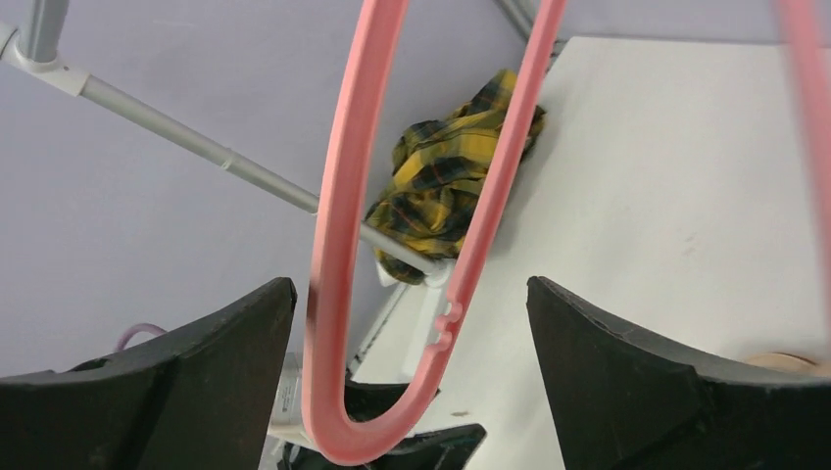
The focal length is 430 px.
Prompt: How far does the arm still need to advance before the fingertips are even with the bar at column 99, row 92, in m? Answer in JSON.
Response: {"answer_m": 0.232}

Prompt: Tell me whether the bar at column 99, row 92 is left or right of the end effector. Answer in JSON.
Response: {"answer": "left"}

